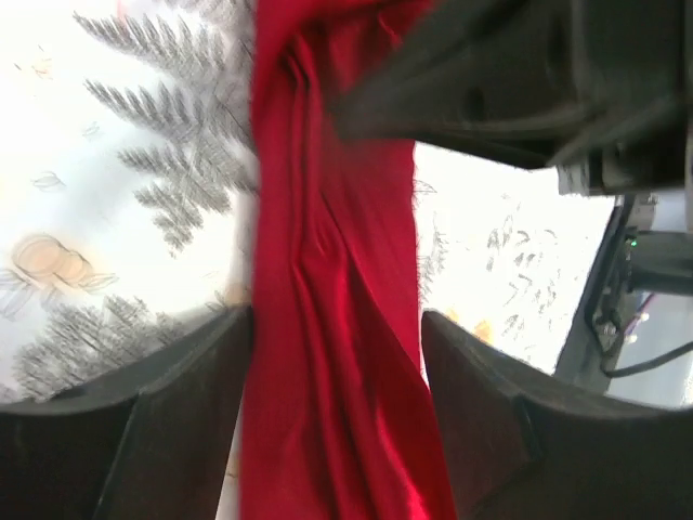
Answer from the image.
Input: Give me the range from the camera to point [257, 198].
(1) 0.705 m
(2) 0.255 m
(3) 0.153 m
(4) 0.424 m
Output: (3) 0.153 m
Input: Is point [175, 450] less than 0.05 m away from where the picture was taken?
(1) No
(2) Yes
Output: (1) No
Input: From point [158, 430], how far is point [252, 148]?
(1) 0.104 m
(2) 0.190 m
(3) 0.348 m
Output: (1) 0.104 m
